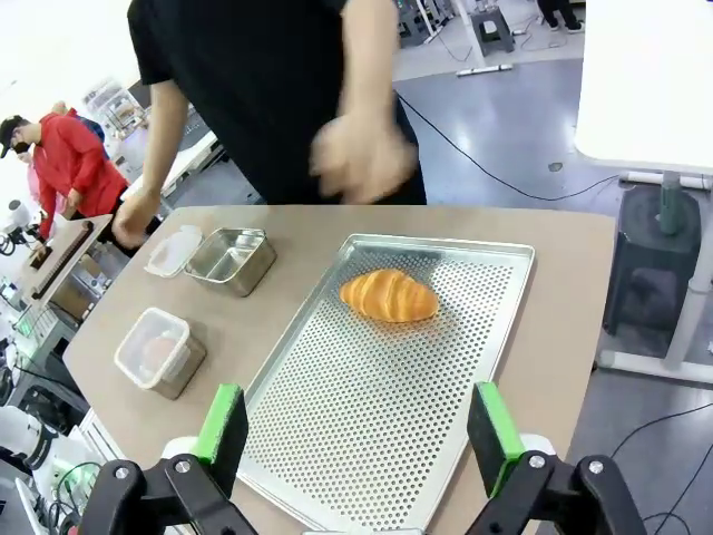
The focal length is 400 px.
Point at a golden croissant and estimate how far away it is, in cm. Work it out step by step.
Position in the image: (384, 294)
Endpoints: (389, 269), (389, 321)
Apparent span = 321 - 269 = 52 px
True span ~ 6.6 cm
Depth = focal length * true span / apparent span = 400 * 6.6 / 52 = 50.8 cm
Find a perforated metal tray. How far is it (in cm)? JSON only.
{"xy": [358, 400], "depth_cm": 45.7}
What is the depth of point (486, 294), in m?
0.476
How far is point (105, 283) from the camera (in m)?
1.773
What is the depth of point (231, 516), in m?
0.073
